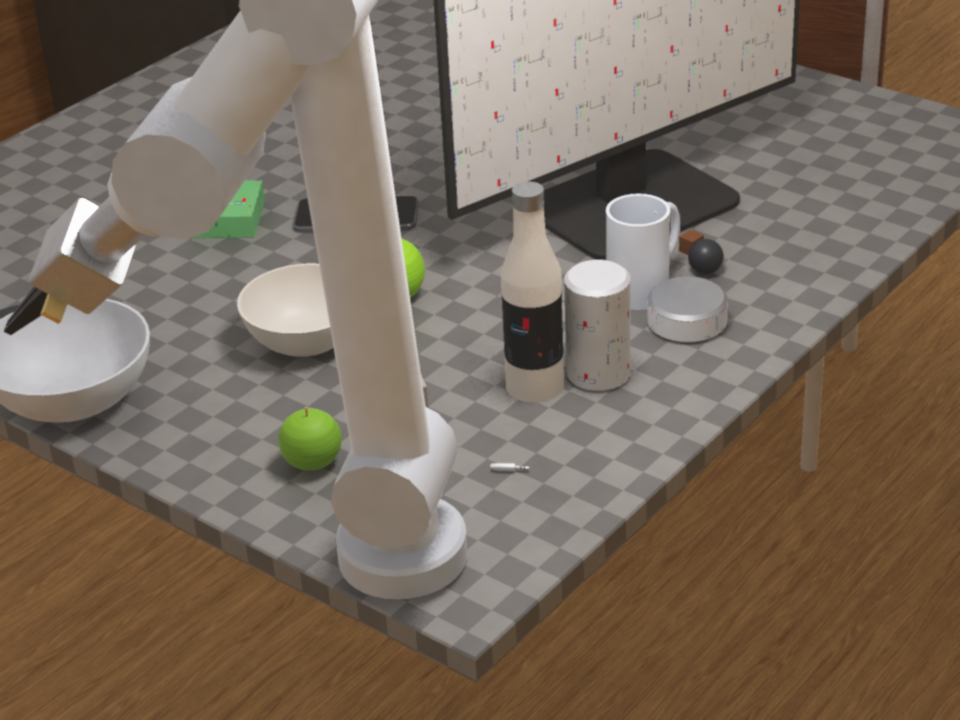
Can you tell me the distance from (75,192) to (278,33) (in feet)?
3.284

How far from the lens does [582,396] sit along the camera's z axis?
1.934 metres

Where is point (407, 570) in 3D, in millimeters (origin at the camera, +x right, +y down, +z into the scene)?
(-64, 185, 1672)

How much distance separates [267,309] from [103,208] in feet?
1.787

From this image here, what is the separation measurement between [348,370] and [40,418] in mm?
454

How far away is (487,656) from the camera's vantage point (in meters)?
1.640

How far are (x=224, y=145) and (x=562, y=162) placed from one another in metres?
0.774

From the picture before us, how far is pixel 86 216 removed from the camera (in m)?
1.566

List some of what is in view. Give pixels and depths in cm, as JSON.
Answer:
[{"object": "bowl", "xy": [72, 362], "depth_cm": 201.2}]

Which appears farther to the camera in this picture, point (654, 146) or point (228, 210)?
point (654, 146)

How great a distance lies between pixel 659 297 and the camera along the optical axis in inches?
79.34

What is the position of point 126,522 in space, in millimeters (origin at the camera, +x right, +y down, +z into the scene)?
(-604, 278, 3241)

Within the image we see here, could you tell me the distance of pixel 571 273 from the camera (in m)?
1.899

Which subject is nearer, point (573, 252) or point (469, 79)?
point (469, 79)

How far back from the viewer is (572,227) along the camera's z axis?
86.33 inches

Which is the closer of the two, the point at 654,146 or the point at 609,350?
the point at 609,350

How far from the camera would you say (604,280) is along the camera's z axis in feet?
6.186

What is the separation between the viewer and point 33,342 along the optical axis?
6.579 feet
